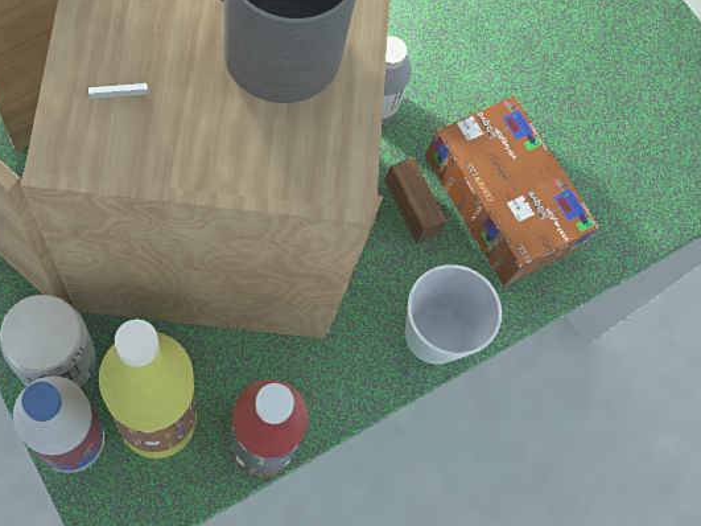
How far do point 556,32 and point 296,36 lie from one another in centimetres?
59.6

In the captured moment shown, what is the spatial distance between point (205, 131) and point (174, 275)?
179mm

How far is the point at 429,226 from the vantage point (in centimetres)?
103.6

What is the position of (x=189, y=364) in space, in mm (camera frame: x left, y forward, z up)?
(130, 805, -82)

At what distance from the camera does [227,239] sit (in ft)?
2.552

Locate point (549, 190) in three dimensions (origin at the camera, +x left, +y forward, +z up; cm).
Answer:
(-20.1, 104.2, 7.3)

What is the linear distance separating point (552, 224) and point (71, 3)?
1.715 feet

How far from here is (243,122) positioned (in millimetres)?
742

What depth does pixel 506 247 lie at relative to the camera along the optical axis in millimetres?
1022

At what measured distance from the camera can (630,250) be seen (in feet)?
3.614

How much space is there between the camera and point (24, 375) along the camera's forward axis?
2.914 feet

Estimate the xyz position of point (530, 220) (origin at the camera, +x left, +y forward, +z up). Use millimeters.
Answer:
(-179, 1029, 43)

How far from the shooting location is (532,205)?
1034mm

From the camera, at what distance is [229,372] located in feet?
3.282

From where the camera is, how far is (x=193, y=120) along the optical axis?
737 mm
